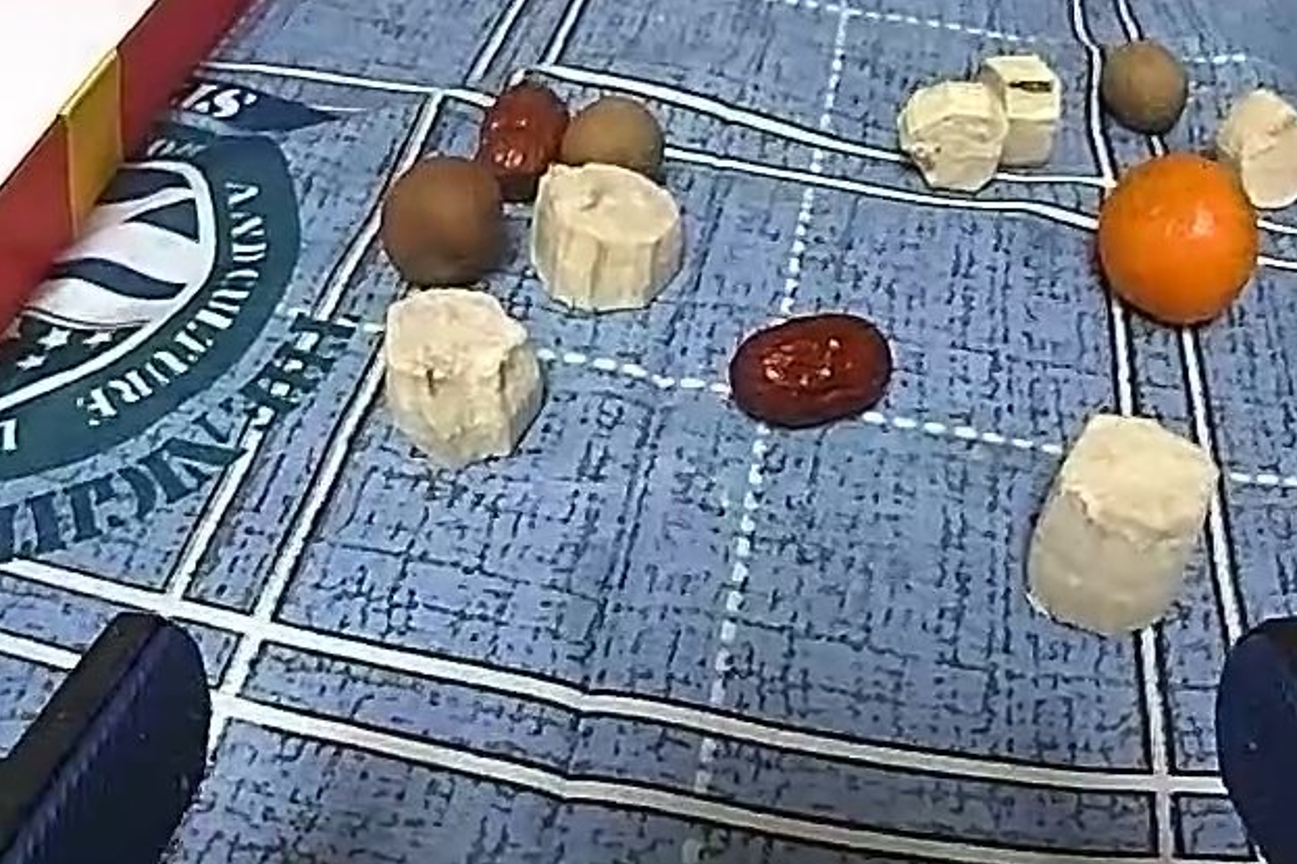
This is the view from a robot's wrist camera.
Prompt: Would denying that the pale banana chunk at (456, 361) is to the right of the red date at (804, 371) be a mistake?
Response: no

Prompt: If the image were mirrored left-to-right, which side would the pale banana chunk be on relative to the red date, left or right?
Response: right

